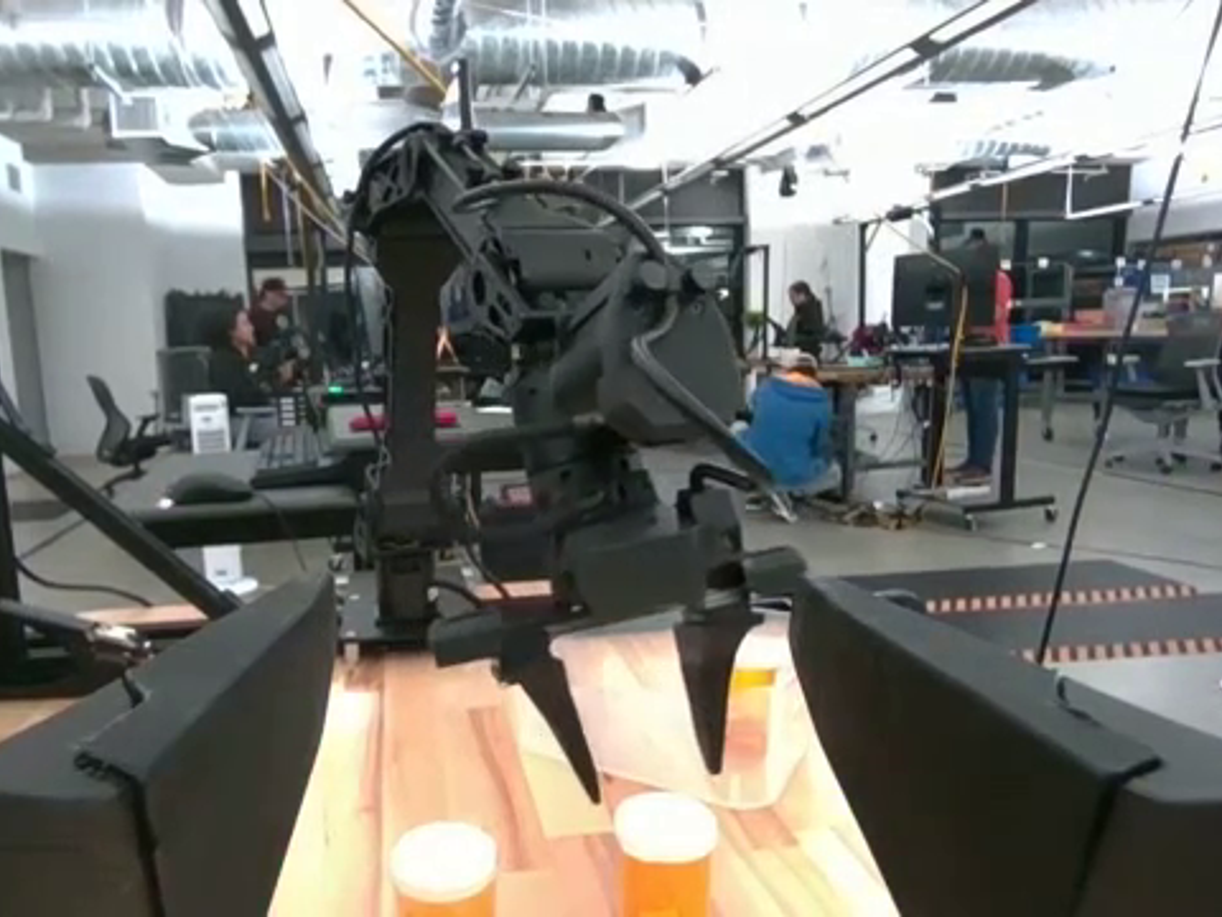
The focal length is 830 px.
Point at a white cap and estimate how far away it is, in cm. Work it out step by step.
Position in the image: (441, 862)
Opposite edges: (390, 863), (495, 863)
Apparent span = 495 - 390 = 105 px
True span ≈ 4.5 cm
Depth = focal length × true span / apparent span = 830 × 4.5 / 105 = 35.6 cm
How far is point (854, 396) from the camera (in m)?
4.422
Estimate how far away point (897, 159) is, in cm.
521.0
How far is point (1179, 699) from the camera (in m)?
2.349
